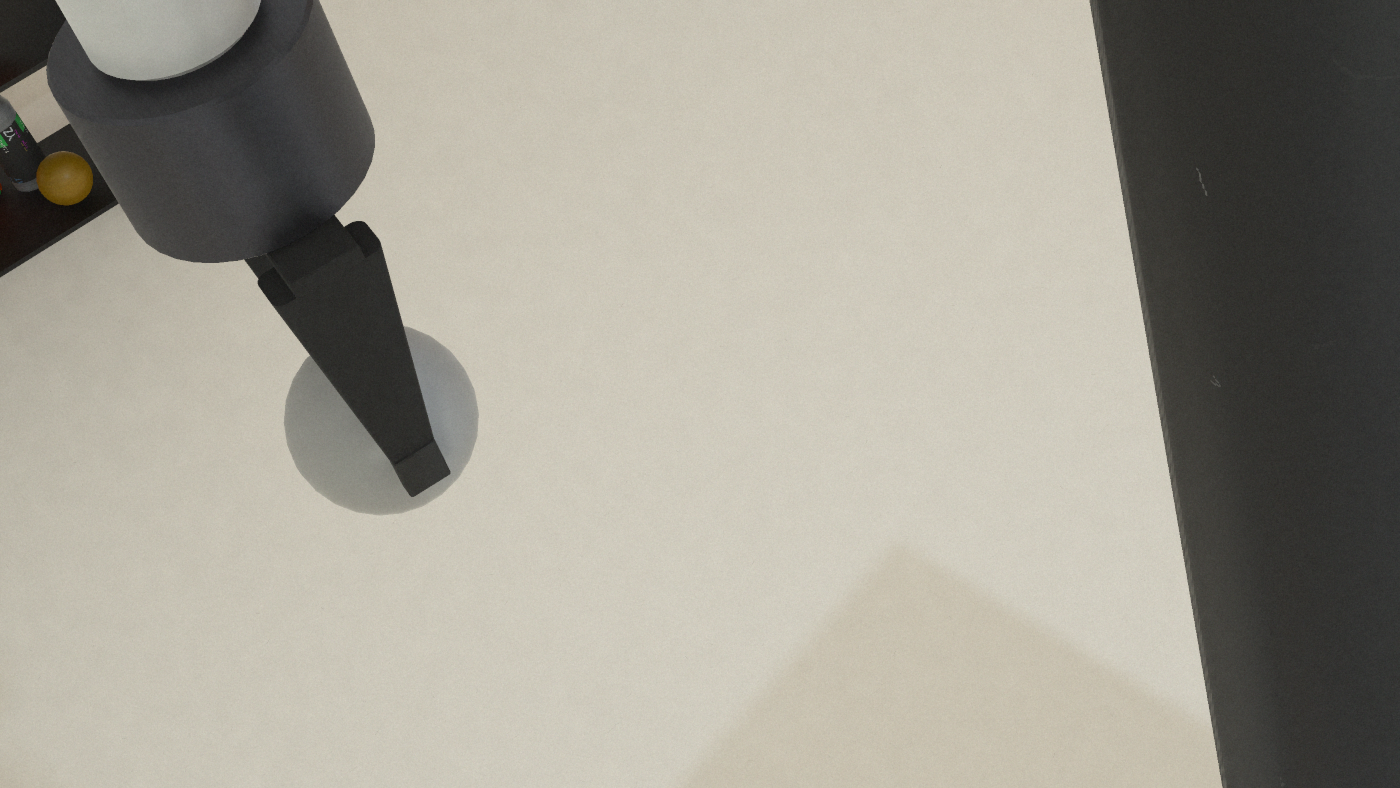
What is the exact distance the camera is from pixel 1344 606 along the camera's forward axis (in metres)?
0.239

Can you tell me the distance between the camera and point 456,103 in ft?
7.310

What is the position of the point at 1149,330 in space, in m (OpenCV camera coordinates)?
(0.061, -0.009, 0.244)

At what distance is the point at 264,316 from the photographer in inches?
80.99

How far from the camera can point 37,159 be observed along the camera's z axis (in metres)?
2.272

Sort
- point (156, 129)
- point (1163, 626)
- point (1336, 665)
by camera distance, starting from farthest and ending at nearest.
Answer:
point (1163, 626) → point (156, 129) → point (1336, 665)

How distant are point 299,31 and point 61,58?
0.226 feet

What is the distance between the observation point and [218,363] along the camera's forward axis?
202.4 centimetres

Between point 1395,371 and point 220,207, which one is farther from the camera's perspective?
point 220,207

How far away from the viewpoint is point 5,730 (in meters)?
1.760

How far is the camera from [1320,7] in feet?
0.558

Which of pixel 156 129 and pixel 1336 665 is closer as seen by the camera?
pixel 1336 665

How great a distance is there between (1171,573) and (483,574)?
2.129ft

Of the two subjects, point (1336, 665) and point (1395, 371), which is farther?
point (1336, 665)

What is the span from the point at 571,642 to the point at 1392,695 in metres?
1.463

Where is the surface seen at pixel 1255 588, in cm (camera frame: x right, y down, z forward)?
(7.7, 2.7, 25.0)

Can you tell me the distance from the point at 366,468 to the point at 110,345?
1.592m

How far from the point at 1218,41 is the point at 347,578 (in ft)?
5.483

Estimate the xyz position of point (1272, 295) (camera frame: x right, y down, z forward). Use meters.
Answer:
(0.065, -0.011, 0.204)

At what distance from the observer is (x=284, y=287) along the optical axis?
1.672 feet

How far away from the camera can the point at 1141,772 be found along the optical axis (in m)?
1.480

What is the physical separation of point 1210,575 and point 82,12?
12.94 inches

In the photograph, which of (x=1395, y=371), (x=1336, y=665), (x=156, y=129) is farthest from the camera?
(x=156, y=129)
